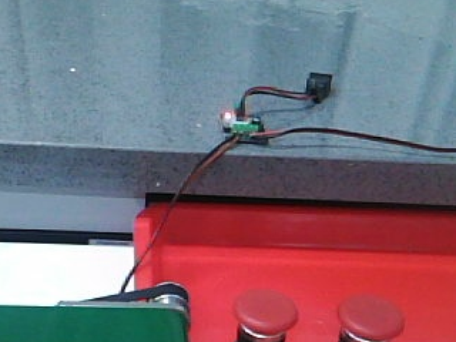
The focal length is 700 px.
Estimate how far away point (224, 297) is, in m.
0.547
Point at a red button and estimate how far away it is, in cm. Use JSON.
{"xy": [265, 312], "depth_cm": 41.0}
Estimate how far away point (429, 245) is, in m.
0.604
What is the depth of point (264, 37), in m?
0.802
